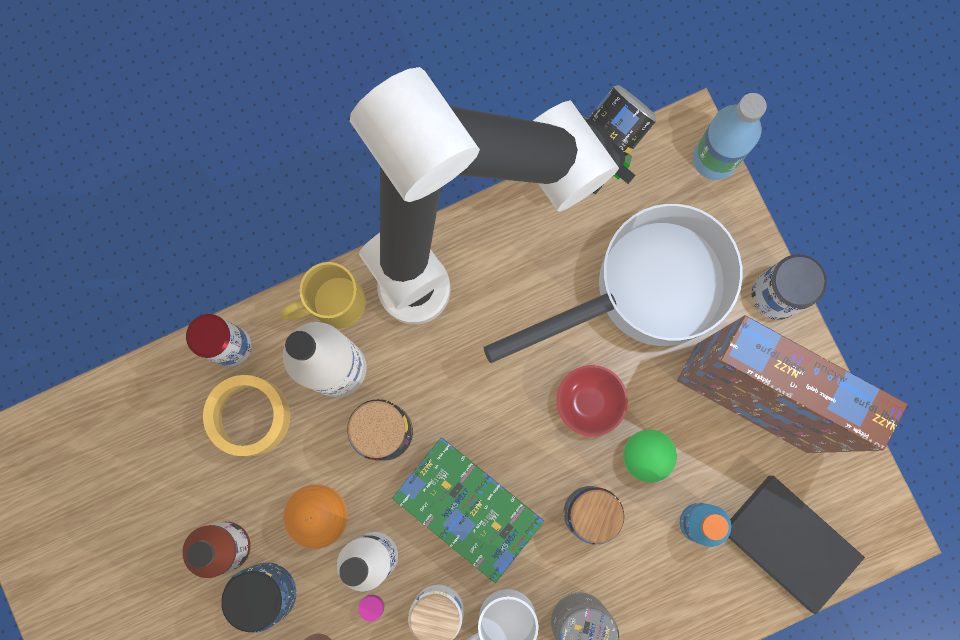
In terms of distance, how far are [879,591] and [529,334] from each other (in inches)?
41.88

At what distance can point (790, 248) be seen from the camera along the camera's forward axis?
2202 mm

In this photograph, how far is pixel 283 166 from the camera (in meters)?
2.233

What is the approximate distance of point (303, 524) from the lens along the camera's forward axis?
4.750 ft

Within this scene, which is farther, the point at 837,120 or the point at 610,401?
the point at 837,120

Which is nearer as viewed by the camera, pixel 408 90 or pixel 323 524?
pixel 408 90

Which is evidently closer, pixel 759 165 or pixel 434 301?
pixel 434 301

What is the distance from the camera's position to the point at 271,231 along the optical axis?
2218 millimetres

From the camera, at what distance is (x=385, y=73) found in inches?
88.66

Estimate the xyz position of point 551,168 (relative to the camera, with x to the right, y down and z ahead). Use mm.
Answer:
(64, -135, 1060)

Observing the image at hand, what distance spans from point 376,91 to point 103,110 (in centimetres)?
151.1

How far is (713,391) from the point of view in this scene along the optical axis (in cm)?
145.3

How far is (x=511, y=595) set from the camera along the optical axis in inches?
56.54

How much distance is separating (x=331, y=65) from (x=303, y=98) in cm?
8.3

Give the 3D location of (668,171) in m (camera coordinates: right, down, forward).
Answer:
(0.249, -0.196, 1.569)

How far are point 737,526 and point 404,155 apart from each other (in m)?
0.797

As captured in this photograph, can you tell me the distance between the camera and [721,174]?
1536 mm
